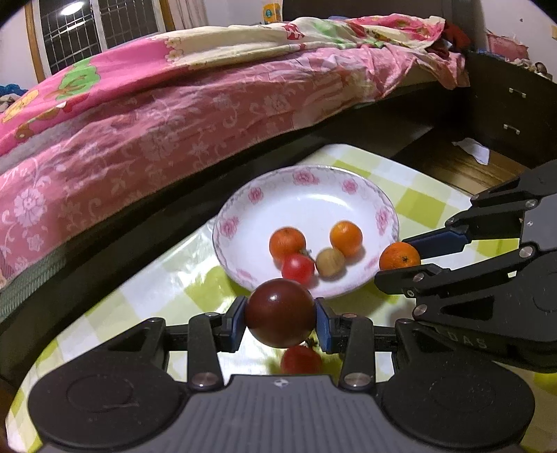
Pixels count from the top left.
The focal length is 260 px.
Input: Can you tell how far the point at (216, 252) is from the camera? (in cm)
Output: 23.9
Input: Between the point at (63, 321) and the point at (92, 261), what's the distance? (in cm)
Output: 9.5
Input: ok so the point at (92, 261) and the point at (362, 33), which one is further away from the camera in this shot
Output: point at (362, 33)
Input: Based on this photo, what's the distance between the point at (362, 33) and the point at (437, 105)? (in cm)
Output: 38.4
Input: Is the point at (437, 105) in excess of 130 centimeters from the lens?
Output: No
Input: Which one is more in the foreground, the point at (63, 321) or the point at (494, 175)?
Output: point at (63, 321)
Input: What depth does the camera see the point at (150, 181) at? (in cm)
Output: 25.8
